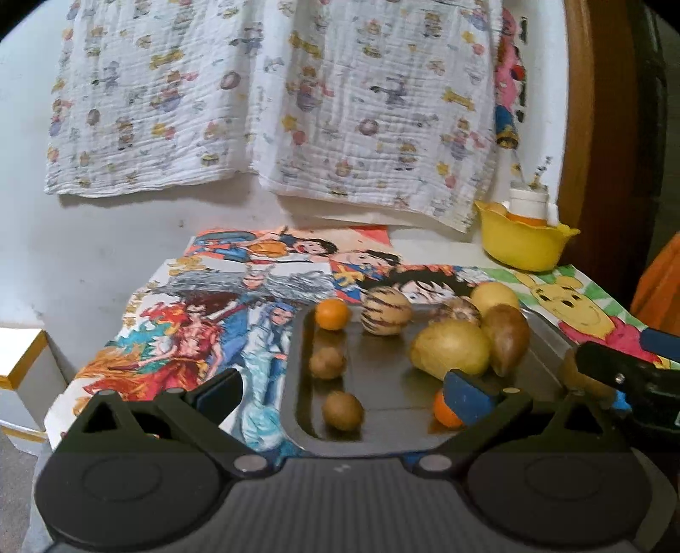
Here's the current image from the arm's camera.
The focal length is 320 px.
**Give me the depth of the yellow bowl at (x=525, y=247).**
49.4 centimeters

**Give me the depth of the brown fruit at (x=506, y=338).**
25.9 centimeters

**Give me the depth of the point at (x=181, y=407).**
8.3 centimeters

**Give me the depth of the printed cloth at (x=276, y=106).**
43.9 centimeters

